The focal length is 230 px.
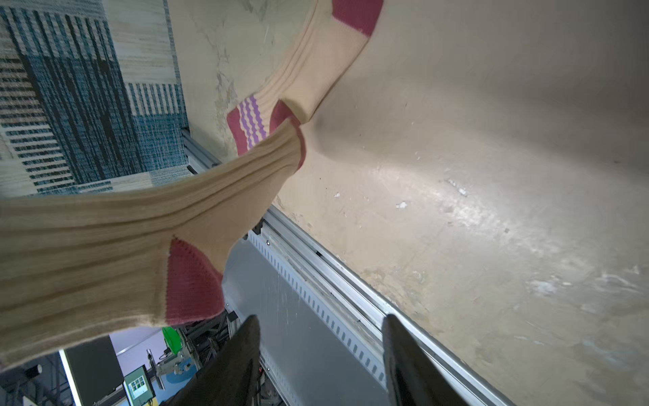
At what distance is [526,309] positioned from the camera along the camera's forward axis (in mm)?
164

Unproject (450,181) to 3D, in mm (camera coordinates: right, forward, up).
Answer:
(101, 177, 14)

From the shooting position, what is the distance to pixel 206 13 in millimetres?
371

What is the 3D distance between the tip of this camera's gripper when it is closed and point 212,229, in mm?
95

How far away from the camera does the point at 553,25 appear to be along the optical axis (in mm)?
119

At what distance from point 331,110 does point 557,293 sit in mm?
224

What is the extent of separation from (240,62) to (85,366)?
0.890 meters

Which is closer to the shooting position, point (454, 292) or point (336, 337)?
point (454, 292)

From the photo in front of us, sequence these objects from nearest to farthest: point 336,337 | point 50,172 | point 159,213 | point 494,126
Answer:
point 159,213 → point 494,126 → point 336,337 → point 50,172

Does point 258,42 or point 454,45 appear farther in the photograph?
point 258,42

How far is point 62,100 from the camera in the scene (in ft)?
1.566

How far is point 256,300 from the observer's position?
1.880 ft

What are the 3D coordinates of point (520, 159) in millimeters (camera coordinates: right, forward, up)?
(126, 143, 25)

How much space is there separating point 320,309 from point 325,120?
26.9 cm

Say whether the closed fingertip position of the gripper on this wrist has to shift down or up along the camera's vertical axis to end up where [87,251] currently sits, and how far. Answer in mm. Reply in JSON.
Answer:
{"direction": "up", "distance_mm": 29}

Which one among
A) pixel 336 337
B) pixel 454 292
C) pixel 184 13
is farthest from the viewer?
pixel 184 13

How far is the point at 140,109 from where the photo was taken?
22.53 inches

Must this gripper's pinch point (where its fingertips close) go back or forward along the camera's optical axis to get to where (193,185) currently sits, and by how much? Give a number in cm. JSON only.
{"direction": "forward", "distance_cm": 4.4}

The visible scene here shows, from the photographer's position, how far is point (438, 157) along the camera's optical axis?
17.8 cm

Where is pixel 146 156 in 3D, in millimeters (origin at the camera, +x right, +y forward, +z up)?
(-476, 622, 115)

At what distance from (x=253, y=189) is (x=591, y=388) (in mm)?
262

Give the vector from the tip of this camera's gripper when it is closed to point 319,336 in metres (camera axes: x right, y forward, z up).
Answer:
(-0.003, 0.297, -0.166)

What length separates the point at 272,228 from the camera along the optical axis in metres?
0.421

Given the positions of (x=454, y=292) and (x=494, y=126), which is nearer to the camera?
(x=494, y=126)

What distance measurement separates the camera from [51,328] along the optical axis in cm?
9.4

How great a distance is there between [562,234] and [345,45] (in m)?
0.208

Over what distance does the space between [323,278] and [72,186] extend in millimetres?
645
